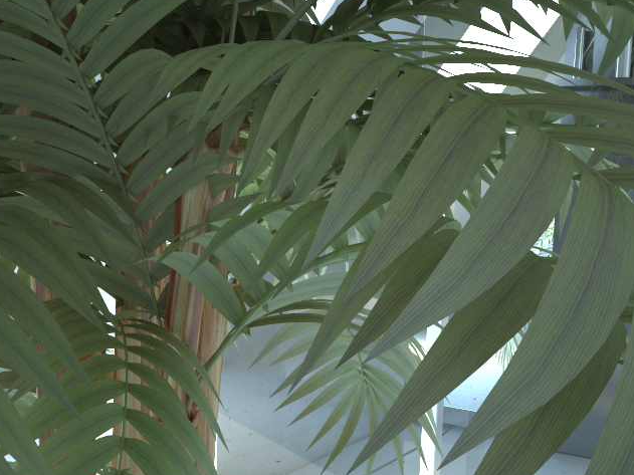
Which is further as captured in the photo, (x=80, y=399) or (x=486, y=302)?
(x=80, y=399)

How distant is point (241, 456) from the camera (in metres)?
2.04

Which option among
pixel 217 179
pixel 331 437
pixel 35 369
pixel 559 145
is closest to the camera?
pixel 559 145

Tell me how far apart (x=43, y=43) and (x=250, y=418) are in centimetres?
158

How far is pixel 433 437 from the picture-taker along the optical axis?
0.81 metres

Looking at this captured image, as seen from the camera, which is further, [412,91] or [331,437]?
[331,437]

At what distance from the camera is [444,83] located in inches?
10.1

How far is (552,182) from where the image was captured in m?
0.21

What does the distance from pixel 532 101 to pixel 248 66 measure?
89mm

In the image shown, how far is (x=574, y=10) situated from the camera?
1.93ft

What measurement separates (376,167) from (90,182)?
0.30m

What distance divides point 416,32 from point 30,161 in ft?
4.54

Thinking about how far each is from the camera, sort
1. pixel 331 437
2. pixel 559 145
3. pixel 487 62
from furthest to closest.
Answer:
1. pixel 331 437
2. pixel 487 62
3. pixel 559 145

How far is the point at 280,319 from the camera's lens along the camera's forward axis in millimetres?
603

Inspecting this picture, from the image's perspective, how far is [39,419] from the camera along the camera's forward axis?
1.34ft

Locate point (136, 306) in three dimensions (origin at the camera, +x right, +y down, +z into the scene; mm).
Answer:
(-118, 46, 583)

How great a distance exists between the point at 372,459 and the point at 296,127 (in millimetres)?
473

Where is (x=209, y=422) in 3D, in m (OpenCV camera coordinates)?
(-0.06, 0.10, 0.46)

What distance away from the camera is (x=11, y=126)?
47 cm

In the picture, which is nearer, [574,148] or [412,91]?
[412,91]

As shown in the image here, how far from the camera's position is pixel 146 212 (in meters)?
0.50

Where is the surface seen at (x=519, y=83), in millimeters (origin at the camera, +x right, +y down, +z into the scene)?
(62, -47, 274)
